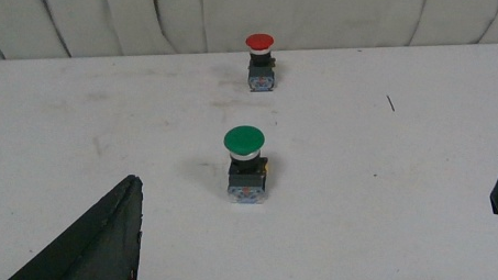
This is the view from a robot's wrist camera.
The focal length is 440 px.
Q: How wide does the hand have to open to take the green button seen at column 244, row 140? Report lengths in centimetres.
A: It measures about 3.8 cm.
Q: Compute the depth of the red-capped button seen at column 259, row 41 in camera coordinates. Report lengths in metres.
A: It's about 0.590 m away.
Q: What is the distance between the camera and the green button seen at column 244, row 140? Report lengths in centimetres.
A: That's 41.7 cm.
